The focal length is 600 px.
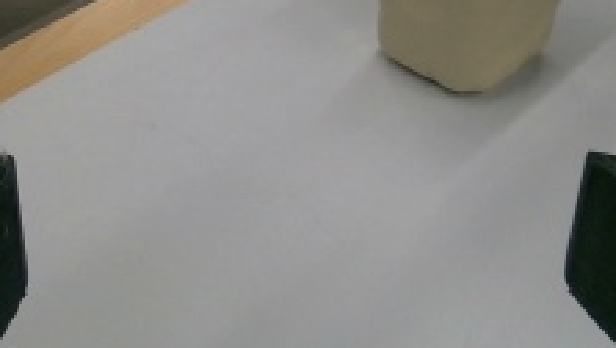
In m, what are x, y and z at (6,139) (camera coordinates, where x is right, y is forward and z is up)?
(-0.186, 0.349, 0.021)

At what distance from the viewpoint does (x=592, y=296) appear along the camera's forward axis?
0.100 meters

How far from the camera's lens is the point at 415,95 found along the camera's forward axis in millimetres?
357

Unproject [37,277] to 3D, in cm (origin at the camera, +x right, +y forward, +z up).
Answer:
(-13.3, 28.3, -5.1)

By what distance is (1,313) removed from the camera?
0.269 ft

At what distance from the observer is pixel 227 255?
28.8cm

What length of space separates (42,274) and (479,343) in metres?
0.201

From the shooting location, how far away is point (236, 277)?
28.0cm

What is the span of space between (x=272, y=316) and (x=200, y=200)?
78mm

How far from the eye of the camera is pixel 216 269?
0.929ft

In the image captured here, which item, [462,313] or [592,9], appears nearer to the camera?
[462,313]

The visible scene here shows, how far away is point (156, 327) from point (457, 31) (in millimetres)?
210

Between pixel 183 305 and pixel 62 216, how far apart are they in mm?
90

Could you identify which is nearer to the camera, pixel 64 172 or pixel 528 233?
pixel 528 233

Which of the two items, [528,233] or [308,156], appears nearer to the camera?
[528,233]

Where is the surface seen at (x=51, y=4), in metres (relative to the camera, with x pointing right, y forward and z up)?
(-0.685, 1.505, 0.453)

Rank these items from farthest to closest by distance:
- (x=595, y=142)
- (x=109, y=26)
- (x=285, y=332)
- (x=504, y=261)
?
(x=109, y=26) → (x=595, y=142) → (x=504, y=261) → (x=285, y=332)

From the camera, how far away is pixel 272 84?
1.217 ft

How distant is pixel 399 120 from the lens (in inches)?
13.54

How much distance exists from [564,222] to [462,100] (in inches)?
3.60

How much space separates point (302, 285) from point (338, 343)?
3.1cm

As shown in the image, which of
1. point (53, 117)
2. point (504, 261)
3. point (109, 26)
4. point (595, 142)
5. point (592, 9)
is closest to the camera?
point (504, 261)

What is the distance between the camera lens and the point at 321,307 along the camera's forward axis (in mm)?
268
